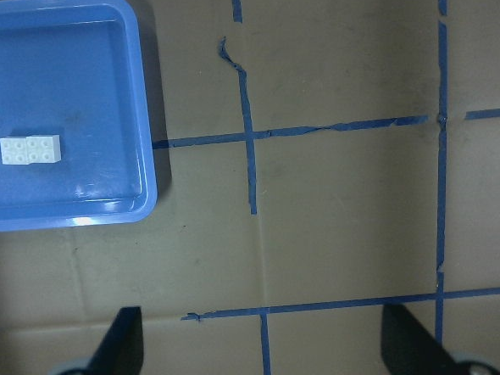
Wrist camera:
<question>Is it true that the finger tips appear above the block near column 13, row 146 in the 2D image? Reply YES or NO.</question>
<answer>NO</answer>
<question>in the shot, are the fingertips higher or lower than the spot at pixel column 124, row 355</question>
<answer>higher</answer>
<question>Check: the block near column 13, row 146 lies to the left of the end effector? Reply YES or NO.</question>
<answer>YES</answer>
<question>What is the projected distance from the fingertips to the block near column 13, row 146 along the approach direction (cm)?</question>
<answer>31.6 centimeters</answer>
